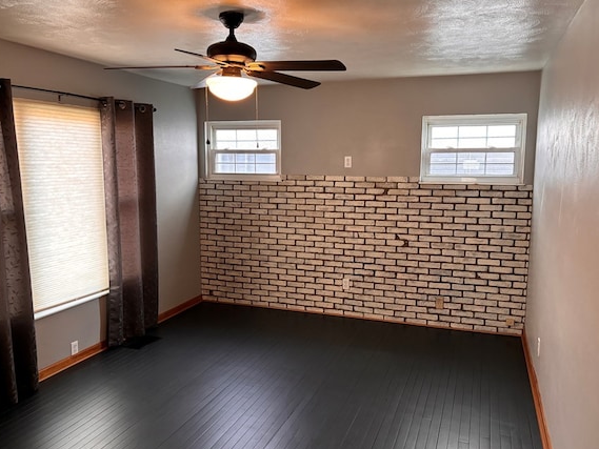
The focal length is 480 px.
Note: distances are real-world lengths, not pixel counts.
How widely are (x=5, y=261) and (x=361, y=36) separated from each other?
2745 mm

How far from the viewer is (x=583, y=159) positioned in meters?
2.16

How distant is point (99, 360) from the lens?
394cm

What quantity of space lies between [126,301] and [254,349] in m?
1.23

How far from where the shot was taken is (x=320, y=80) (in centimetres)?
475

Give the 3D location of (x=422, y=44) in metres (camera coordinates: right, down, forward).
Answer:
(0.83, -1.22, 3.24)

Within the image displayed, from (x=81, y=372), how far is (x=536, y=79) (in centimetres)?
456

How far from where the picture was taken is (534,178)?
4259 millimetres

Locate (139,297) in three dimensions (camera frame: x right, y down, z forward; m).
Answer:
(-1.46, 0.66, 4.38)

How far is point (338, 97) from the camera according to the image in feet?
16.1

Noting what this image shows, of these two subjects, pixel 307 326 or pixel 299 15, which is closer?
pixel 299 15

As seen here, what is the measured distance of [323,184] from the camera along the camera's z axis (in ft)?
16.6

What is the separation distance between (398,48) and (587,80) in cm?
149

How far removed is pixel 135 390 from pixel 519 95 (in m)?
4.06

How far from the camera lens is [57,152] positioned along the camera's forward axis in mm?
3633

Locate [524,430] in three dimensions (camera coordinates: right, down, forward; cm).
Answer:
(138, 126, 291)

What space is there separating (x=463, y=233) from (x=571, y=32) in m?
2.30

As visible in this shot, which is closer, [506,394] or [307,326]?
[506,394]

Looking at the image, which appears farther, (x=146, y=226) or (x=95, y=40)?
(x=146, y=226)

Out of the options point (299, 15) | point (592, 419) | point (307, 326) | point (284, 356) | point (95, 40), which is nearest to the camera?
point (592, 419)

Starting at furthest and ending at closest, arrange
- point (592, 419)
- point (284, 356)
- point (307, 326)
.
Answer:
point (307, 326) → point (284, 356) → point (592, 419)

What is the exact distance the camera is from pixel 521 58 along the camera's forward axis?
12.1 ft

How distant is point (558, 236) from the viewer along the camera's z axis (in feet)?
8.91
